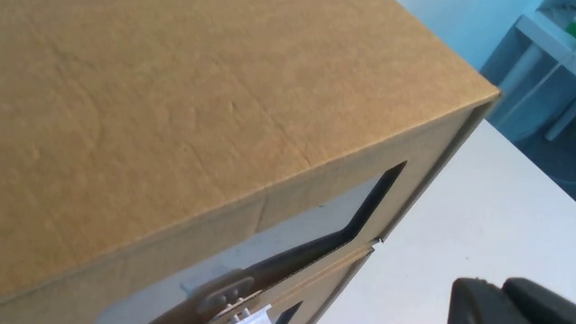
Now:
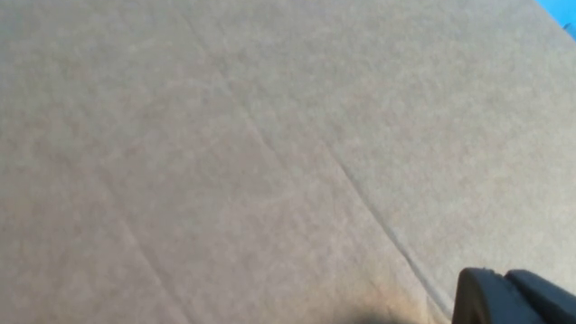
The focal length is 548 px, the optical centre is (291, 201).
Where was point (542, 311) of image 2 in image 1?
on the gripper
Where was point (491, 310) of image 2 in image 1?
on the gripper
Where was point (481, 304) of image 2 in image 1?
on the gripper
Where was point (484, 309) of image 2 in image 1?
on the gripper
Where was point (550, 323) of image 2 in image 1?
on the gripper
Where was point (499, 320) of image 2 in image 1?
on the gripper
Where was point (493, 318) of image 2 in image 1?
on the gripper
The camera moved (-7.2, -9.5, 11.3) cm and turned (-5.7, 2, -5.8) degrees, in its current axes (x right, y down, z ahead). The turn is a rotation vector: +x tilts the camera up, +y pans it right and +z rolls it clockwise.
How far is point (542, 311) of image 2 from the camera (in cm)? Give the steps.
Same point in image 1: it moves with the camera, so can't triangulate
Estimated depth ≈ 9.7 cm
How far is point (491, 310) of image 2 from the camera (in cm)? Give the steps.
Same point in image 1: it moves with the camera, so can't triangulate
Estimated depth ≈ 9.6 cm
